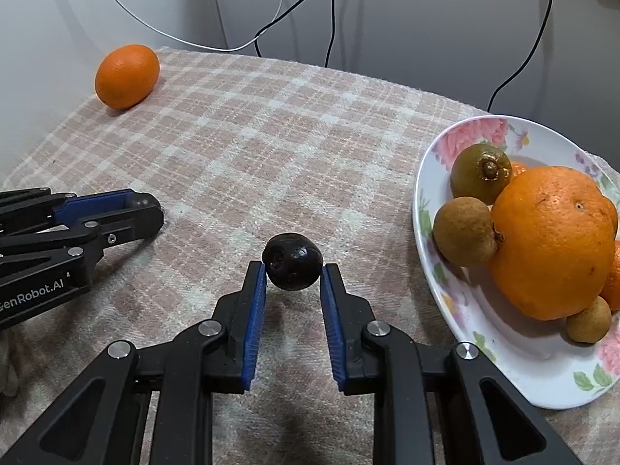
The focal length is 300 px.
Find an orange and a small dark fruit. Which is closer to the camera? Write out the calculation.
Orange: at (127, 75), depth ~ 24.0 cm
Small dark fruit: at (291, 256), depth ~ 11.1 cm
Depths: 11.1 < 24.0
Closer to the camera: small dark fruit
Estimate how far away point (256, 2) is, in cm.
40.7
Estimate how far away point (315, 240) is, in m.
0.15
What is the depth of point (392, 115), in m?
0.22
